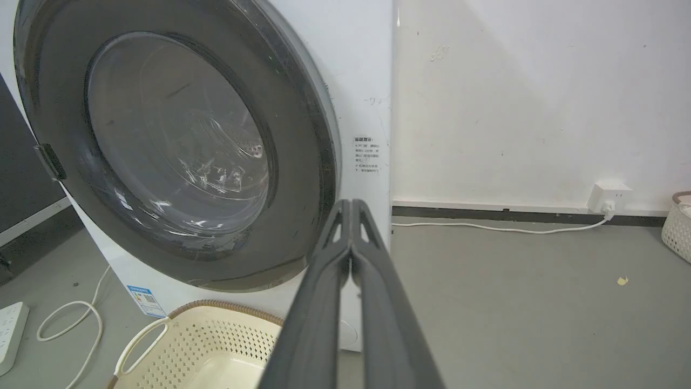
From the lens, the point at (515, 53) is about 68.0 centimeters away.
By my estimate, the point at (536, 36) is 65.3 centimeters from the camera.
From the camera's viewpoint, the farther of the point at (589, 232) and the point at (58, 219) is the point at (58, 219).
The actual distance between the point at (515, 53) and the point at (58, 219) is close to 181.5 centimeters.
The distance from the camera to the point at (292, 284) is 47.7 centimeters.
The distance between the lens and the point at (201, 324) is 55.4 centimeters.
The point at (555, 265) lies at roughly 74.1 centimeters from the camera.
